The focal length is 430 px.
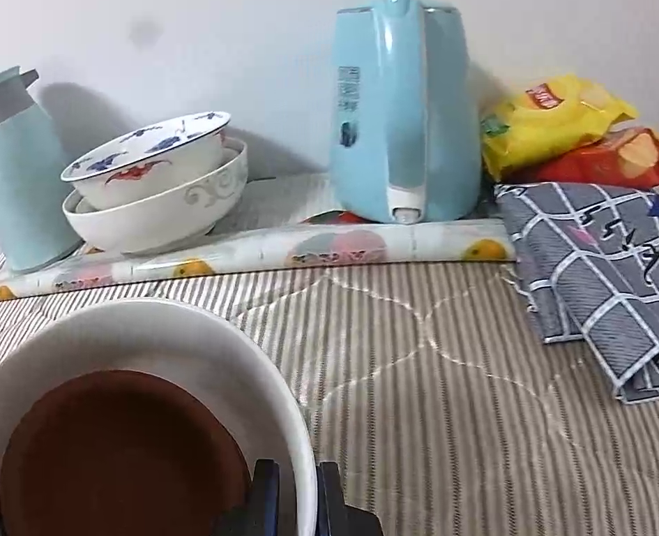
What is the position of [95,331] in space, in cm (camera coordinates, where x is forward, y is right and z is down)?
(13.0, -7.9, 1.9)

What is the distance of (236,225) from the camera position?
17.29 inches

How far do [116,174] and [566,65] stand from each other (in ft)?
1.663

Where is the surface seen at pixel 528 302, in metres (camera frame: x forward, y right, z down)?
(0.308, 0.154, 0.020)

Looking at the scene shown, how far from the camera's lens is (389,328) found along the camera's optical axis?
1.007ft

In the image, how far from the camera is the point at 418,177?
0.331 metres

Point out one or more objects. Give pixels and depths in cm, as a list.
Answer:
- brown dish (119, 481): 10.8 cm
- folded checked cloth (642, 277): 27.6 cm
- blue kettle (397, 112): 27.7 cm

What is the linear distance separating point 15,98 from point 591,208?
56.8 centimetres

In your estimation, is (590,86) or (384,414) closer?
(384,414)

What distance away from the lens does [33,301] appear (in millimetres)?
390

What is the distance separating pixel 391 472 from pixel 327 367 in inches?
3.44

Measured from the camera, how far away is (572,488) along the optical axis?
19.6 cm

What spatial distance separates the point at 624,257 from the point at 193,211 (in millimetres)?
359

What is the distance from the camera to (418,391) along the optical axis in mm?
262

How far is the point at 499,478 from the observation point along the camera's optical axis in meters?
0.209

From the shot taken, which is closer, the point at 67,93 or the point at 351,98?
the point at 351,98

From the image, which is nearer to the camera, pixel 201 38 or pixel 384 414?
pixel 384 414

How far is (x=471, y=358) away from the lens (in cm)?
28.0
